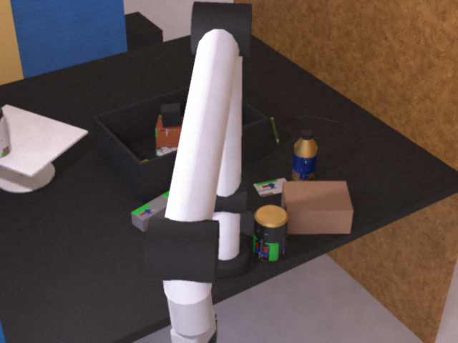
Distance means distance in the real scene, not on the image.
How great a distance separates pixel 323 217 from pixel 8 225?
742mm

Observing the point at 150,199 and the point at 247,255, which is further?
the point at 150,199

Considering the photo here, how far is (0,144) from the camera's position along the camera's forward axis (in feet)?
5.680

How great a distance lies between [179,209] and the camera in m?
0.998

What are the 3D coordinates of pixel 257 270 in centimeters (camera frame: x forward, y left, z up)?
(162.5, -6.3, -21.9)

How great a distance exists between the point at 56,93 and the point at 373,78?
952mm

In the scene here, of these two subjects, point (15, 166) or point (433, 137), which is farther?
point (433, 137)

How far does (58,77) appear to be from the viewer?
232.1 cm

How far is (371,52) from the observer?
207.8cm

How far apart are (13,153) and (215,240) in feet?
3.166

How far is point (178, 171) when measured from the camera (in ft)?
3.396

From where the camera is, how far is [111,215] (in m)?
1.773

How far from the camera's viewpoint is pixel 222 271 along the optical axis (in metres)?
1.588

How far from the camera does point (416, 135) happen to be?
202.7cm

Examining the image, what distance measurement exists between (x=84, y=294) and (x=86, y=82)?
92.3 cm

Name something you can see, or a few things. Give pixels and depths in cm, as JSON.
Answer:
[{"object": "can", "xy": [270, 233], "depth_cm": 159.3}, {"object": "box", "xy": [317, 207], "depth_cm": 169.3}]

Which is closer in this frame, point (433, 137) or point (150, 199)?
point (150, 199)

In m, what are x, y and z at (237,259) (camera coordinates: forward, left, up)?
(1.603, -0.018, -0.191)
